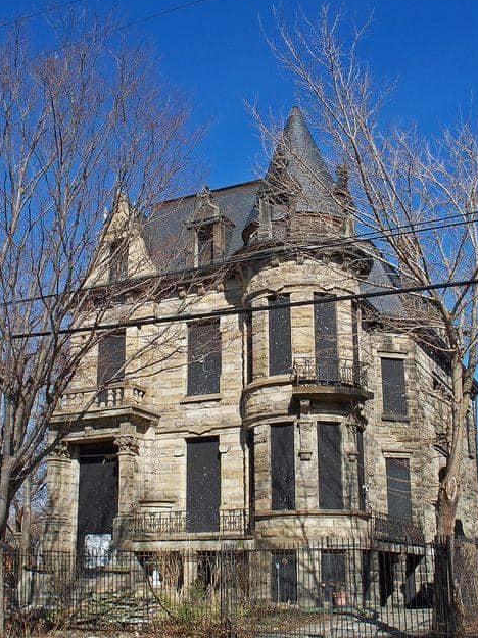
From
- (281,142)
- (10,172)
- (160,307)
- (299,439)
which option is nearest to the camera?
(10,172)

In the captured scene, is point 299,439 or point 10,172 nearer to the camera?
point 10,172

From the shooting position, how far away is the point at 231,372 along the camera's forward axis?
78.6 feet

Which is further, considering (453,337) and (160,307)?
(160,307)

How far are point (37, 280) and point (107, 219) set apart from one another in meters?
1.69

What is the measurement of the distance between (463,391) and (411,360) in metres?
11.9

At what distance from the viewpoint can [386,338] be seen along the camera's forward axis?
26.3 m

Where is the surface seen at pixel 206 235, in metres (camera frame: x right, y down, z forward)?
(-1.12, -2.92, 26.13)

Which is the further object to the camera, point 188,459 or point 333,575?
point 188,459

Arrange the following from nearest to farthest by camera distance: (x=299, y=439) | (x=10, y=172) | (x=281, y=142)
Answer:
(x=10, y=172), (x=281, y=142), (x=299, y=439)

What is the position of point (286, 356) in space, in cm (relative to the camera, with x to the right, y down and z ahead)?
(140, 112, 2209)

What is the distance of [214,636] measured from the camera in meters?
14.1

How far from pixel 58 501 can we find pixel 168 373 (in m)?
5.47

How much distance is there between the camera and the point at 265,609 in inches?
631

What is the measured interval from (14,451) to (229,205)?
15.7m

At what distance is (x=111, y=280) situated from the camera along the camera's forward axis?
1464 cm

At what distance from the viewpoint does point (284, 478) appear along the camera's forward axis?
21110mm

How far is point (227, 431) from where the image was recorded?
76.9ft

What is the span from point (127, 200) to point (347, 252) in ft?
31.3

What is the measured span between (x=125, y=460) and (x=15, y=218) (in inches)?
451

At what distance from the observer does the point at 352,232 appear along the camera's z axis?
2007cm

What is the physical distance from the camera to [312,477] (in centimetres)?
2063

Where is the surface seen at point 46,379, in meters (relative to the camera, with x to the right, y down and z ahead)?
(-3.67, 1.15, 14.21)
